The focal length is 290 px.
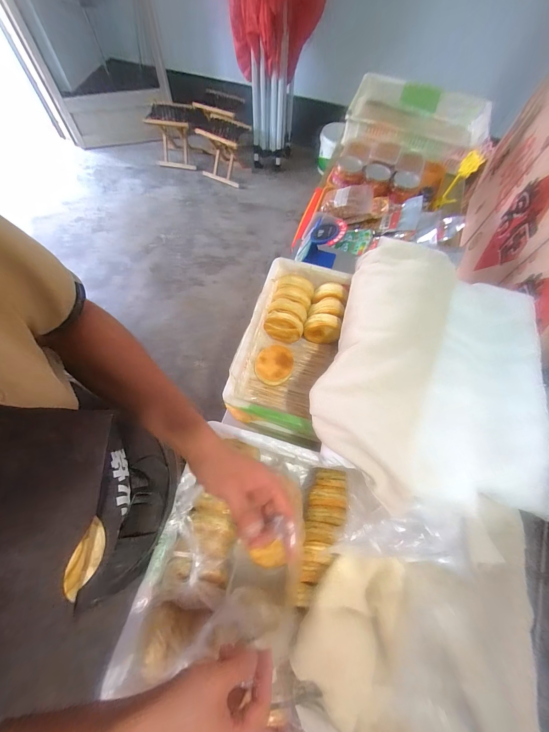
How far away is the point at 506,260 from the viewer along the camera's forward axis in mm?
1139

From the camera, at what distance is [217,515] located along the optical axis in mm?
518

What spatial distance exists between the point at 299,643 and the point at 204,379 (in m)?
1.273

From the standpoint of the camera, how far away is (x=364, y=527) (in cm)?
43.7

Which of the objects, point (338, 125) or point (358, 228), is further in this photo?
point (338, 125)

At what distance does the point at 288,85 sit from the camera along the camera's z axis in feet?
6.444

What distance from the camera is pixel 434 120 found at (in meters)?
1.433

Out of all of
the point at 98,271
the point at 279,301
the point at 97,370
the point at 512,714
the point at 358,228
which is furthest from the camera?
the point at 98,271

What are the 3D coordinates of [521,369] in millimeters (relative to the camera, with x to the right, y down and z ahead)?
(515, 8, 604)

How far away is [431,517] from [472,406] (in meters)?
0.245

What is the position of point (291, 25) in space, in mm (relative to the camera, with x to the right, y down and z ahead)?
(100, -1975, 1676)

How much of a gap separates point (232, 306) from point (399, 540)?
155.7 centimetres

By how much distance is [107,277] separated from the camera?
1.919 metres

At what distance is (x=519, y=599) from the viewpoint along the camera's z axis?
47.1 cm

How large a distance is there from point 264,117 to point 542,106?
168.0cm

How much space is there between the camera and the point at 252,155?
2.311 metres

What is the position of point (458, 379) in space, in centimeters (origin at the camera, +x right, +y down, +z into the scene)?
(36.7, 2.7, 57.6)

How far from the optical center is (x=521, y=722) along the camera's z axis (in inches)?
16.14

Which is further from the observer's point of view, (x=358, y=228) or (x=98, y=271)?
(x=98, y=271)

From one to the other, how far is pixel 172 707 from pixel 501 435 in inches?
24.78

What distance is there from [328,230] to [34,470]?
78.4 cm

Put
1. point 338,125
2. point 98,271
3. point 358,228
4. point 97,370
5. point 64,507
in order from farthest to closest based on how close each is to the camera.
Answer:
point 338,125
point 98,271
point 358,228
point 97,370
point 64,507

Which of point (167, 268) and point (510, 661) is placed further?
point (167, 268)
